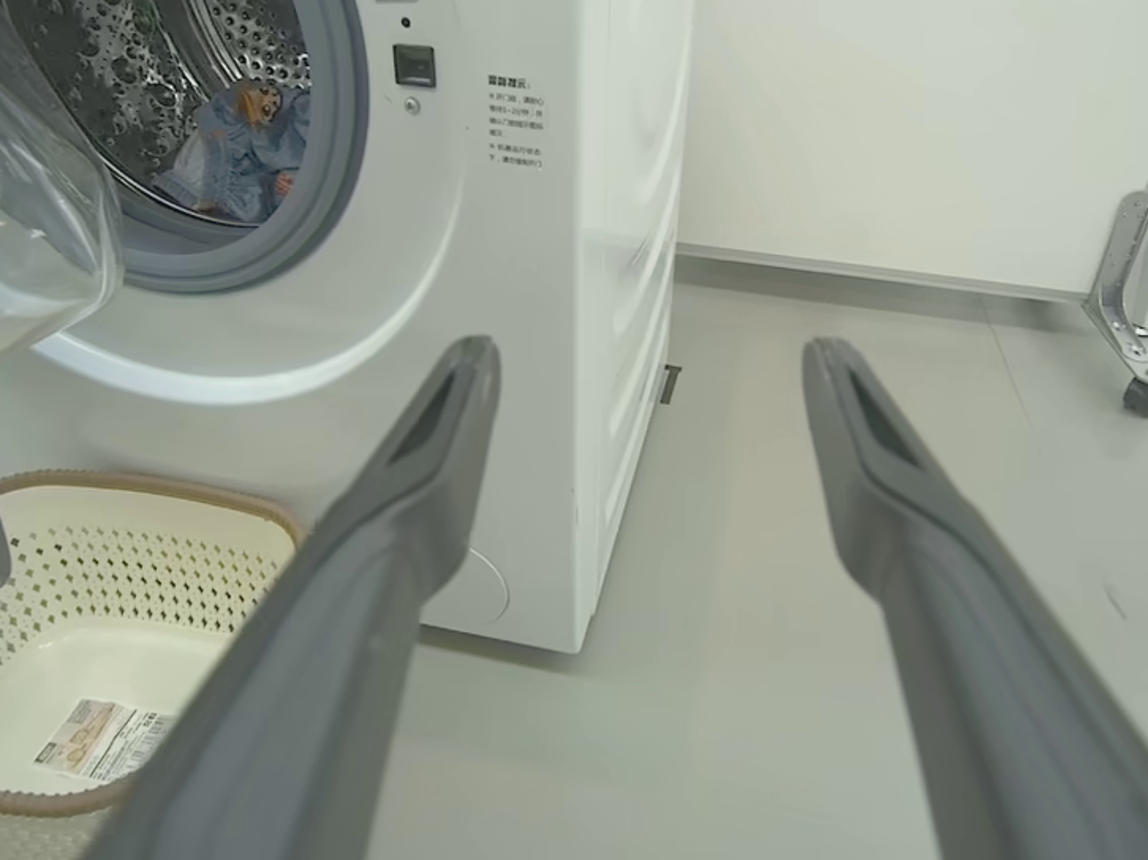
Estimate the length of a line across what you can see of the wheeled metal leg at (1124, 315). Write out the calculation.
Physical size ≈ 25.9 cm
Opposite edges: (1115, 219), (1135, 413)
Size in the image = √((1135 - 1115)² + (413 - 219)²) = 195 px
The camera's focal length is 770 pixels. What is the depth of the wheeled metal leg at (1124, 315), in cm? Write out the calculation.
Depth = focal length × physical size / size in the image = 770 × 25.9 / 195 = 102.3 cm
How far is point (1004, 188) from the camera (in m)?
1.001
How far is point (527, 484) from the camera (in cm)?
51.0
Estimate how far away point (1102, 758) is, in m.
0.057
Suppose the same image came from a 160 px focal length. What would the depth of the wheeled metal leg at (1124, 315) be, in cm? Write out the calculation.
Depth = focal length × physical size / size in the image = 160 × 25.9 / 195 = 21.3 cm
